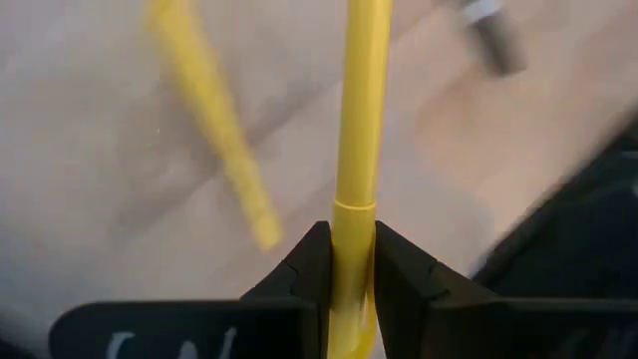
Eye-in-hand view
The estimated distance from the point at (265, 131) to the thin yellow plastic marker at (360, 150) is 110 millimetres.
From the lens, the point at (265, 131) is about 183 millimetres away.
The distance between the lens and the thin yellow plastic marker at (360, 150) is 84 millimetres.
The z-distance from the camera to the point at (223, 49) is 163 millimetres.
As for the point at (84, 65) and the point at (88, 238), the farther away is the point at (88, 238).
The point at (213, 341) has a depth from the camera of 35 millimetres.
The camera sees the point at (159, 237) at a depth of 177 millimetres.
